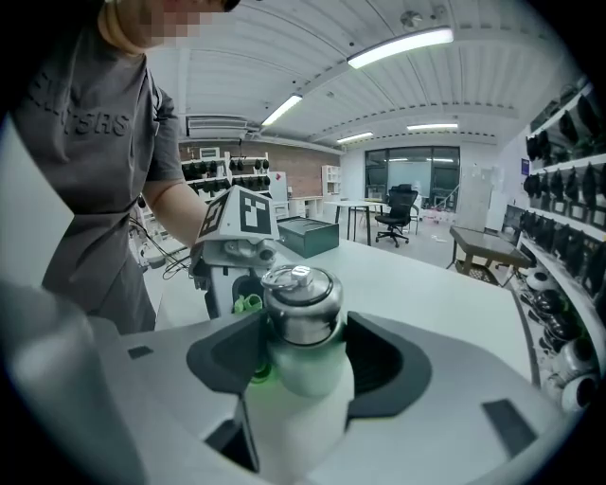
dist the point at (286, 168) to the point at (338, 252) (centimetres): 442.1
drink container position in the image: (301, 326)
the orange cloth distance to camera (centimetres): Not in frame.
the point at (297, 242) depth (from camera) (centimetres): 43.4
